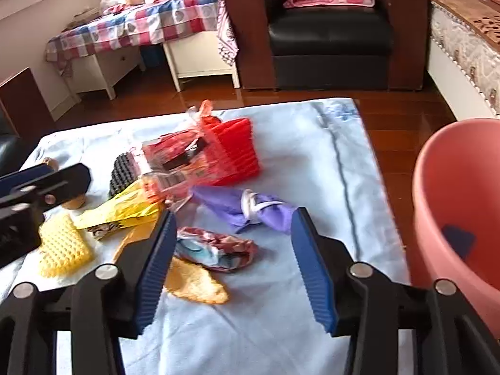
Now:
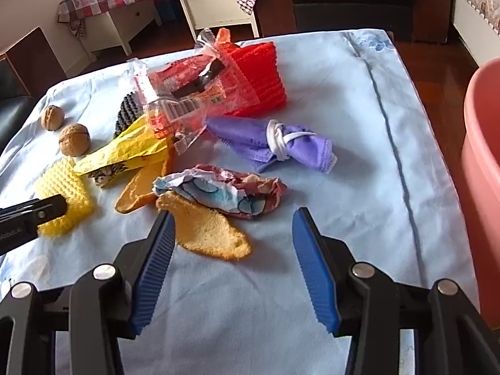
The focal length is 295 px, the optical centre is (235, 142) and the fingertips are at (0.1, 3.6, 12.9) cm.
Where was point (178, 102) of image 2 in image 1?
[168, 174]
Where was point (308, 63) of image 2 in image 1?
[280, 134]
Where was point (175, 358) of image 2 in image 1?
out of view
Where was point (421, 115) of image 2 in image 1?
[377, 181]
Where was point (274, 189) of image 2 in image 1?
[247, 249]
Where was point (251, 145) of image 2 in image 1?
[229, 211]
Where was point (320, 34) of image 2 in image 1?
[293, 105]
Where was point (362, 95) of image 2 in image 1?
[326, 164]
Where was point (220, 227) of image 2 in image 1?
[203, 278]
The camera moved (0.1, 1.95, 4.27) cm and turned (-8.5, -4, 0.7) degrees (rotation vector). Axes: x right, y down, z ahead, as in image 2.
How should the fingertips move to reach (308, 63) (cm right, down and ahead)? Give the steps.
Match in image 1: (280, 134)
Lens distortion: too large to triangulate
Estimated depth ≈ 28.8 cm
Right of the camera ≈ 7.4 cm
Down from the camera ≈ -8.0 cm
From the fingertips = (right, down, depth) − fingertips = (7.4, -8.0, 28.8) − (0.1, 3.6, 12.9) = (7.3, -11.6, 15.9) cm
Between the fingers? no
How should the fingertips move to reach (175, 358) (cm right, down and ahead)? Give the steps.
Match in image 1: out of view, so can't triangulate
Estimated depth ≈ 13.1 cm
Right of the camera ≈ -3.4 cm
Down from the camera ≈ 12.2 cm
From the fingertips = (right, down, depth) − fingertips = (-3.4, 12.2, 13.1) − (0.1, 3.6, 12.9) = (-3.5, 8.6, 0.2) cm
Between the fingers? no
